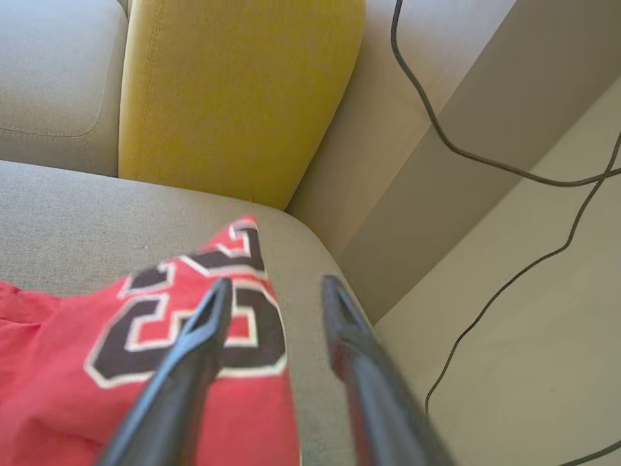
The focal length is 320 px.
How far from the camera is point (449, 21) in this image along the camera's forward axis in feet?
1.152

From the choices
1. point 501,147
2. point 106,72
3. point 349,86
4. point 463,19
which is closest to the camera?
point 463,19

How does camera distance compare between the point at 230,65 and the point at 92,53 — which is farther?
the point at 92,53

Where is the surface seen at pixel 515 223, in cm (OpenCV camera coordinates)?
(27.3, -1.2, 45.9)

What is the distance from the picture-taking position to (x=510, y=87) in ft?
1.124

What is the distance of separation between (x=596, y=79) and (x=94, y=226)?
537 mm

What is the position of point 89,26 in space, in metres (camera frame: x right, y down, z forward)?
(-0.577, -0.547, 0.759)

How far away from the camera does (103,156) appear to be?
457 mm

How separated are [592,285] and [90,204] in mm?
565

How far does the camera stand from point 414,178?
40.2 centimetres

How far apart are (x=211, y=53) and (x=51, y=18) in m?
0.714

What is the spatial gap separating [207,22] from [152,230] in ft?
0.771

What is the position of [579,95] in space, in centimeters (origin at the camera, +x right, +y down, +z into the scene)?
(29.1, -14.9, 37.1)

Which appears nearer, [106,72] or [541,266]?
[541,266]

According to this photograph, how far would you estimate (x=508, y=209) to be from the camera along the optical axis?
0.460 meters

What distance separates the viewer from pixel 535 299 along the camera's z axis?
42.7 centimetres

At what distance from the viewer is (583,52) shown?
0.335 m

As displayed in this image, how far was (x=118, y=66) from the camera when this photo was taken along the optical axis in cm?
65.0

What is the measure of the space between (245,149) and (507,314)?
41.4 centimetres

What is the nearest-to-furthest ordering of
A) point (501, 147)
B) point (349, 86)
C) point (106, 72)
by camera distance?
point (501, 147)
point (349, 86)
point (106, 72)

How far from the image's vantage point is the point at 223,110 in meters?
0.399

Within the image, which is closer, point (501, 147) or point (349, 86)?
point (501, 147)

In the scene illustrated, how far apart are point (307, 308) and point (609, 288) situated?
13.82 inches
